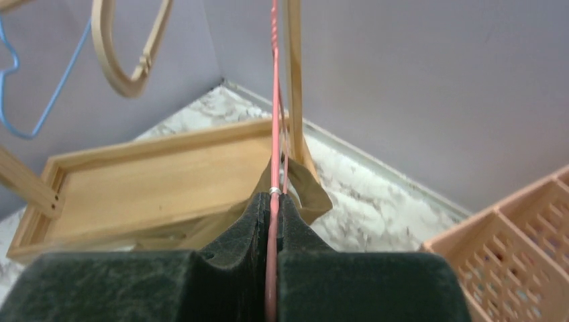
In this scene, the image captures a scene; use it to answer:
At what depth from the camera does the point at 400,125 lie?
565 mm

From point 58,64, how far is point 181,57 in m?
0.283

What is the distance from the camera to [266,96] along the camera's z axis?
817mm

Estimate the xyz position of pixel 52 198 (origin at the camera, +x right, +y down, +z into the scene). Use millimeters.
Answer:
(-474, 73, 582)

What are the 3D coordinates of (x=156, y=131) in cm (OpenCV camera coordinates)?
(-34.0, -8.3, 76.0)

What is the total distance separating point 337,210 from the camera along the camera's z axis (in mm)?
586

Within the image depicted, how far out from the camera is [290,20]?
0.397m

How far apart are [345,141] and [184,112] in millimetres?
445

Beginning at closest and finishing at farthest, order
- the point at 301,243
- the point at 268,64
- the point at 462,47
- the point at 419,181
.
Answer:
the point at 301,243 < the point at 462,47 < the point at 419,181 < the point at 268,64

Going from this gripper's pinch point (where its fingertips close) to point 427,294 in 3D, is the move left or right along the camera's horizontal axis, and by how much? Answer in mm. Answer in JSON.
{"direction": "right", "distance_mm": 20}

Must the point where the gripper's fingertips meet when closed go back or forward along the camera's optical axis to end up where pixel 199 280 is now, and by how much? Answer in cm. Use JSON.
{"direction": "back", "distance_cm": 11.2}

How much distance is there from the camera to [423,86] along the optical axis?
1.585 feet

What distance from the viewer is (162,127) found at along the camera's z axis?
76.7cm

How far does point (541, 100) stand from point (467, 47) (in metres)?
0.118

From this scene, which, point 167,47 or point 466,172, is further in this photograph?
point 167,47

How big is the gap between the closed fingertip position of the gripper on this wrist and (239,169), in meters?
0.517

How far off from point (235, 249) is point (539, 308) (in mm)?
311

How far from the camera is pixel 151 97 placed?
2.539ft

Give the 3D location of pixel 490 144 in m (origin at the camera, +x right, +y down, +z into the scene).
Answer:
(0.329, -0.029, 0.465)

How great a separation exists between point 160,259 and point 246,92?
0.855 meters

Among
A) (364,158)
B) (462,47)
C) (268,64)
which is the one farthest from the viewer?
(268,64)

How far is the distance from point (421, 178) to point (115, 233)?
613mm

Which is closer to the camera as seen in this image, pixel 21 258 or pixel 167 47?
pixel 21 258

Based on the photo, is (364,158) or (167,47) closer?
(364,158)

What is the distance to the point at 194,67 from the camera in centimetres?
83.0

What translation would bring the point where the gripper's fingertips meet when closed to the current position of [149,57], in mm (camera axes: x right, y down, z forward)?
(-124, -118, 123)

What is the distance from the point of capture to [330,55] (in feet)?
1.889
